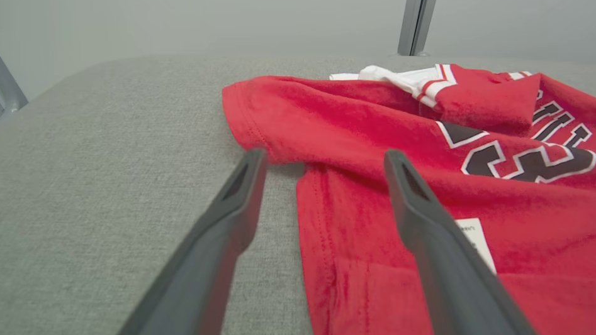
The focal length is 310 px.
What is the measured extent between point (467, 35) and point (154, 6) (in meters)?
0.684

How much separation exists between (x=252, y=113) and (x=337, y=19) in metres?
0.492

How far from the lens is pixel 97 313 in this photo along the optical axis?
0.549 ft

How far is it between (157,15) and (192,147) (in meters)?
0.560

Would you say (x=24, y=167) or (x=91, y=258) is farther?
(x=24, y=167)

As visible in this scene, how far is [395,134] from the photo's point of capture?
21.7 centimetres

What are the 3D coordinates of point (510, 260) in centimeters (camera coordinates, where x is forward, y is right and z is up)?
(15.8, 11.4, -5.1)

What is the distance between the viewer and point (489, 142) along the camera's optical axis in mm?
194

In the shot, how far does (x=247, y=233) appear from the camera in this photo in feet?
0.282

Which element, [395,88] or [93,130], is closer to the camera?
[395,88]

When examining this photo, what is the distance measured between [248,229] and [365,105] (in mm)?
166

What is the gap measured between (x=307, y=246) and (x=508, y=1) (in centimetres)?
70.9

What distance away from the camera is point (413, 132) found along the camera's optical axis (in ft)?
0.694

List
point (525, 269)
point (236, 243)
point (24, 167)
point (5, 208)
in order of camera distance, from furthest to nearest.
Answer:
point (24, 167)
point (5, 208)
point (525, 269)
point (236, 243)

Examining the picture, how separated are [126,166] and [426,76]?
23.5 cm

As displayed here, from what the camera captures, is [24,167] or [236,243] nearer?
[236,243]

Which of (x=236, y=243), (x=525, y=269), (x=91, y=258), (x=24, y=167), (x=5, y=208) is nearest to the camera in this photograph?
(x=236, y=243)

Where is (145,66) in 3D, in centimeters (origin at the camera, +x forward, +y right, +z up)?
(38.9, -18.6, 12.5)

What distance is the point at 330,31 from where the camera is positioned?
0.646 metres

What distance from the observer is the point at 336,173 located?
19.5 cm

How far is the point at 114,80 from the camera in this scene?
364 millimetres

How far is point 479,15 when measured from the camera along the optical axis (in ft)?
1.956

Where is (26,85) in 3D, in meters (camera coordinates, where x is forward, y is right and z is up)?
(0.838, -0.702, 0.214)
